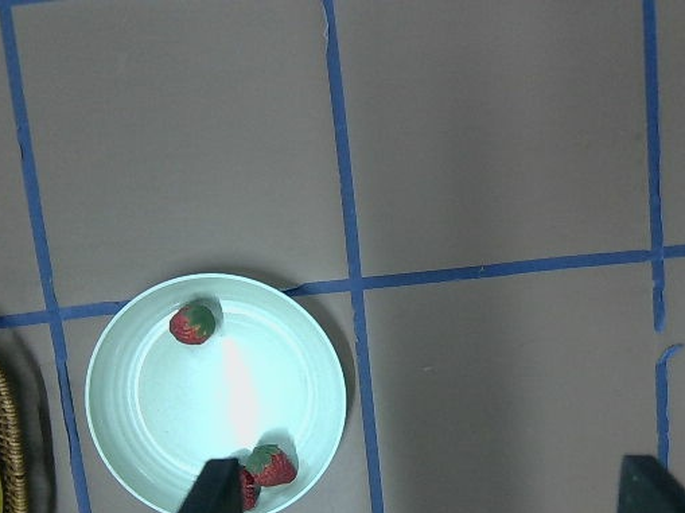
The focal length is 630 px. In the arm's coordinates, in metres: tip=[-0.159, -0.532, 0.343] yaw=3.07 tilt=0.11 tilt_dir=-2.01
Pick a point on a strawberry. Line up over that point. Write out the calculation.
Strawberry: pixel (269, 465)
Spot straight below the gripper: (391, 325)
Error right in the picture ≈ -0.094 m
Error up in the picture ≈ -0.103 m
Picture right, in the arm's axes = (cos(yaw), sin(yaw)) = (cos(3.07), sin(3.07)) = (-0.997, 0.072)
Picture up, in the arm's axes = (-sin(yaw), cos(yaw)) = (-0.072, -0.997)
Move = error right × picture right + error up × picture up = -0.094 × (-0.997, 0.072) + (-0.103) × (-0.072, -0.997) = (0.101, 0.096) m
Target = tip + move = (-0.159, -0.532) + (0.101, 0.096) = (-0.058, -0.436) m
Distance to move = √(0.101² + 0.096²) = 0.139 m
Lined up before the move (within 0.02 m)? 0.139 ≥ 0.02, so no
